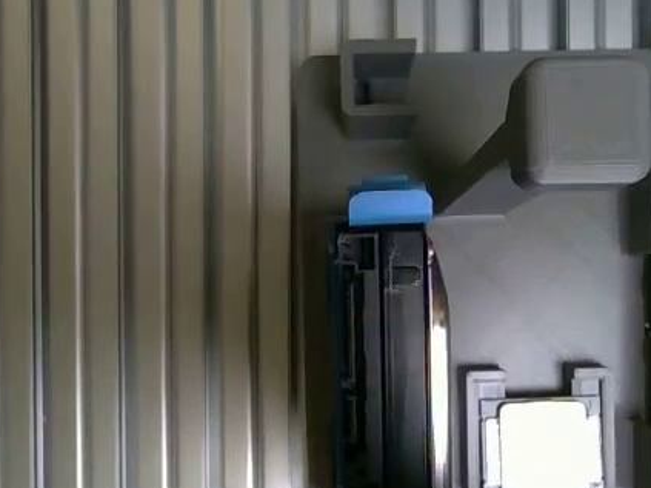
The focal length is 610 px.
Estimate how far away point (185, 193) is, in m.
0.277
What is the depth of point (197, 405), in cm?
27.9
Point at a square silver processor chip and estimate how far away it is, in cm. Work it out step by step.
Position in the image: (542, 444)
Edges: (482, 452), (602, 449)
Size in pixels = sqrt((602 - 482)^2 + (452 - 449)^2) = 120 px
Actual size: about 5.1 cm
Distance = focal length * actual size / size in pixels = 610 * 5.1 / 120 = 25.9 cm
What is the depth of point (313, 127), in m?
0.272
